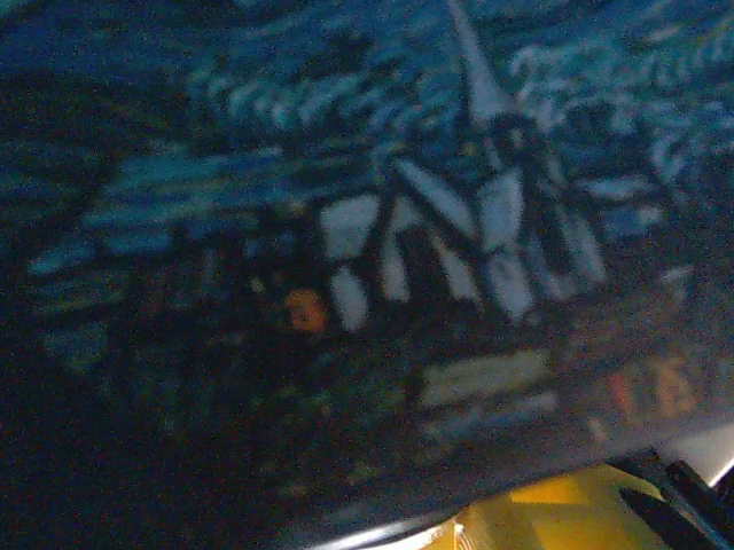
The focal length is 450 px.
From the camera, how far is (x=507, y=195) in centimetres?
7.3

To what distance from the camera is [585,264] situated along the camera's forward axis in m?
0.07

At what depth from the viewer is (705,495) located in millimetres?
130

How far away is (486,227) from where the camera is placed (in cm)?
7.2

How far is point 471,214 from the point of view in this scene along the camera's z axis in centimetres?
7.2

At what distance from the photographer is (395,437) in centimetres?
6.6

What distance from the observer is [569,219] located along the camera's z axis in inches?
2.87

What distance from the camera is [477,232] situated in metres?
0.07

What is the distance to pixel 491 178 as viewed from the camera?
74 mm
